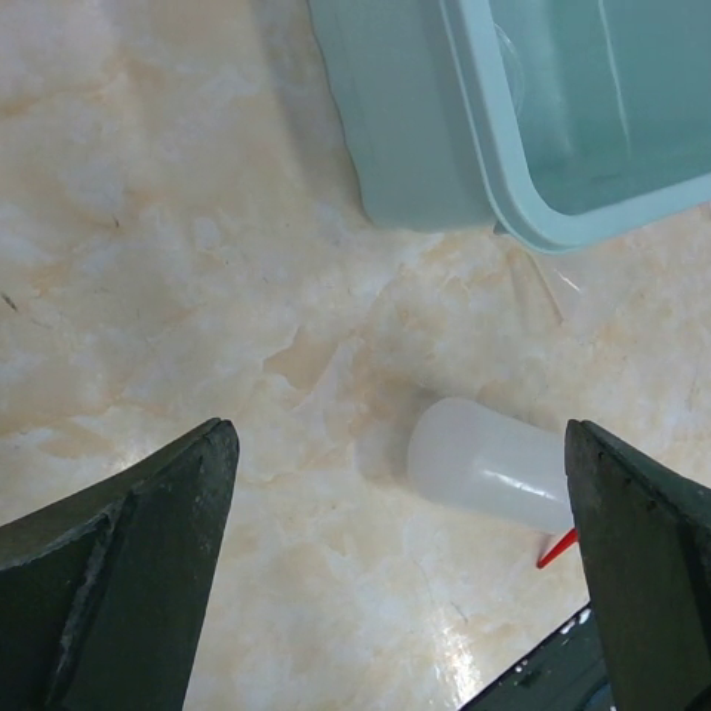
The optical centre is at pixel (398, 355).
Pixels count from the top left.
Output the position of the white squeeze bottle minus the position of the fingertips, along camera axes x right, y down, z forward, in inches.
(1.8, 1.4, 7.2)

